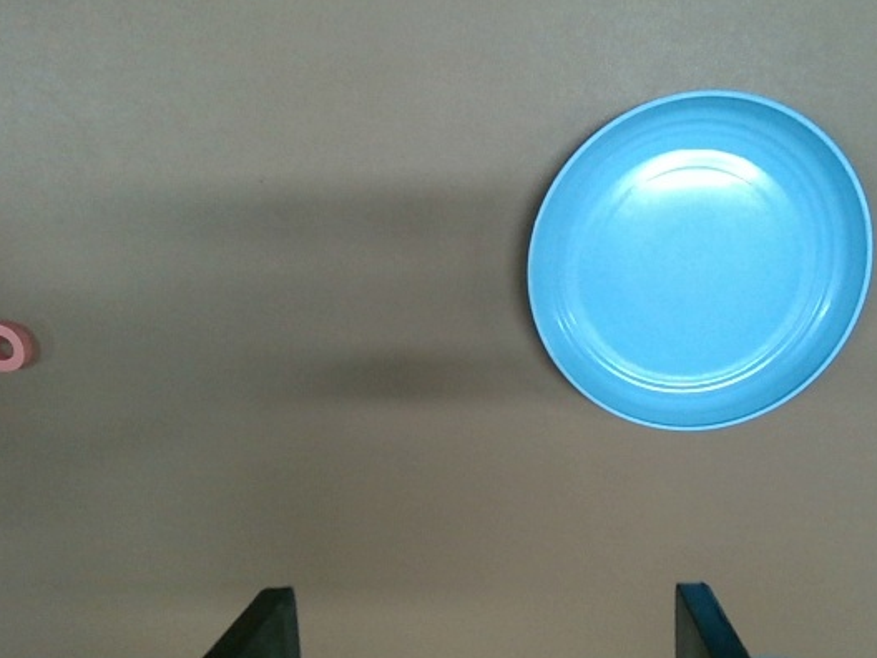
Question: Can you tell me how I should move the hand, sideways, vertically and forward or back, to get to the blue plate at [701, 261]? Tell me briefly.
Answer: Move 11.7 centimeters to the right, 9.2 centimeters up and 23.6 centimeters forward.

